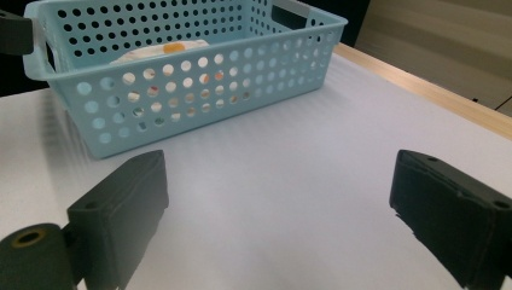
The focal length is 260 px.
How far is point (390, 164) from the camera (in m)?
0.24
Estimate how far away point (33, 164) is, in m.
0.22
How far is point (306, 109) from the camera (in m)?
0.30
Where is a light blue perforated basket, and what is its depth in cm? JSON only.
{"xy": [254, 54], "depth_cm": 24.3}
